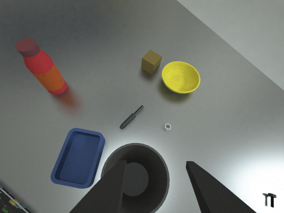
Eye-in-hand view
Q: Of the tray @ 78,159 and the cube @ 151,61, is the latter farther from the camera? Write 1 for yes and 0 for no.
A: 1
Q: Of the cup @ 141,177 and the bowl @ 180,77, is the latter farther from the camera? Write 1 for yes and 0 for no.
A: 1
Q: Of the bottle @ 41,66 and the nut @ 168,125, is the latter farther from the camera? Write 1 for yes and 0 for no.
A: 1
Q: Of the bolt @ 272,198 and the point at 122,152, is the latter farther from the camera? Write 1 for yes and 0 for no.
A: 0
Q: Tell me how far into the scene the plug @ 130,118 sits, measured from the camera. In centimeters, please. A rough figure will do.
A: 32 cm
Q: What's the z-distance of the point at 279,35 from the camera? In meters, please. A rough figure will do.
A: 1.67 m
